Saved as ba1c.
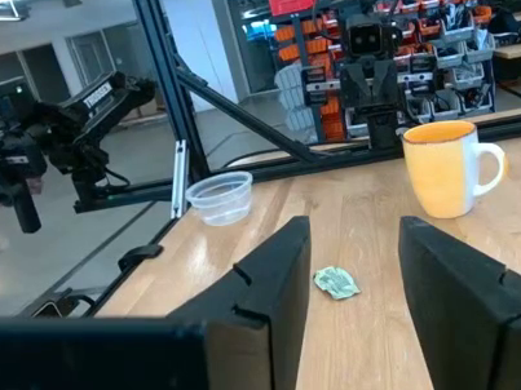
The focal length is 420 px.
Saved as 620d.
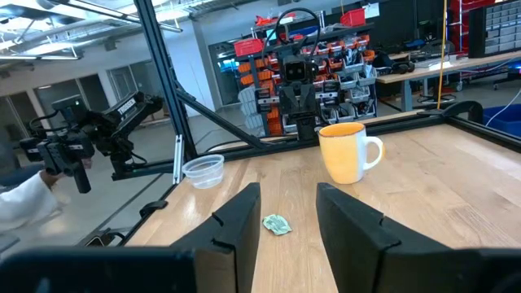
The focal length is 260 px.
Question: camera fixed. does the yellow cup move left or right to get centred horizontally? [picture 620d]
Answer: left

